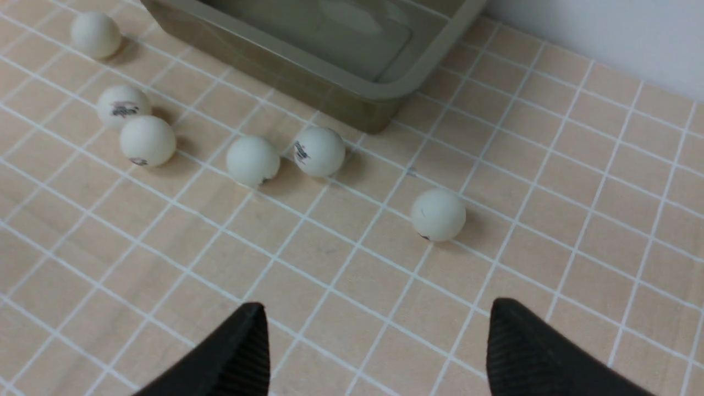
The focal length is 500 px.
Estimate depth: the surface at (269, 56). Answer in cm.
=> 38.1 centimetres
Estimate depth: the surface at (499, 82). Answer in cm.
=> 45.9 centimetres
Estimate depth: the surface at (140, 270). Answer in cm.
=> 36.0 centimetres
